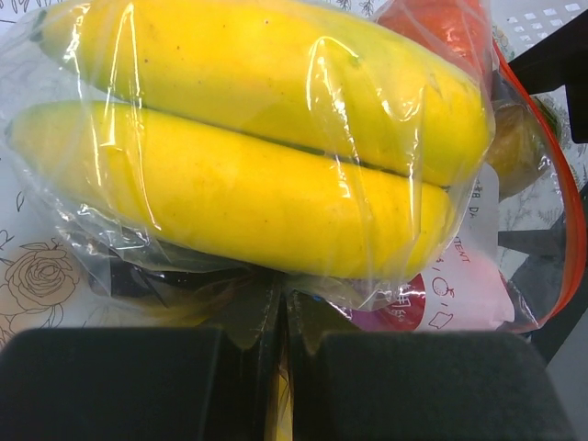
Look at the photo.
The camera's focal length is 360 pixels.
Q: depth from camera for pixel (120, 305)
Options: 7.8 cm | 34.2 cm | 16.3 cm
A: 16.3 cm
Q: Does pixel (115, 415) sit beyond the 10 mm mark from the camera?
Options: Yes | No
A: Yes
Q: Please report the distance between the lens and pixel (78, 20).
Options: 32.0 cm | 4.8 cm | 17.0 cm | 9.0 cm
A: 9.0 cm
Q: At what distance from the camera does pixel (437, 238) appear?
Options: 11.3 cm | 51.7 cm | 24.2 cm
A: 11.3 cm
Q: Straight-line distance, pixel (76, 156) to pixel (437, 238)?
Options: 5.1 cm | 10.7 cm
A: 10.7 cm
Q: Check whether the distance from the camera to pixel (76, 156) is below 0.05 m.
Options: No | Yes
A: No
